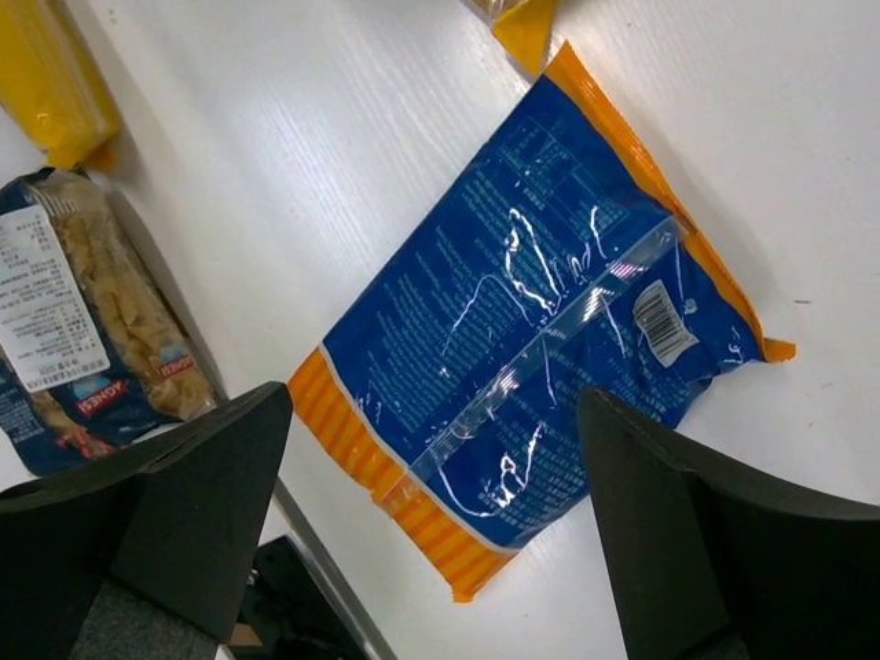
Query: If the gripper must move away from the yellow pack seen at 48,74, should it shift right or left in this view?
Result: Right
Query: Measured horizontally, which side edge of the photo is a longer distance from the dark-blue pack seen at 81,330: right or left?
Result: Right
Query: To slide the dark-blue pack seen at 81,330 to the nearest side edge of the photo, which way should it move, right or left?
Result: Left
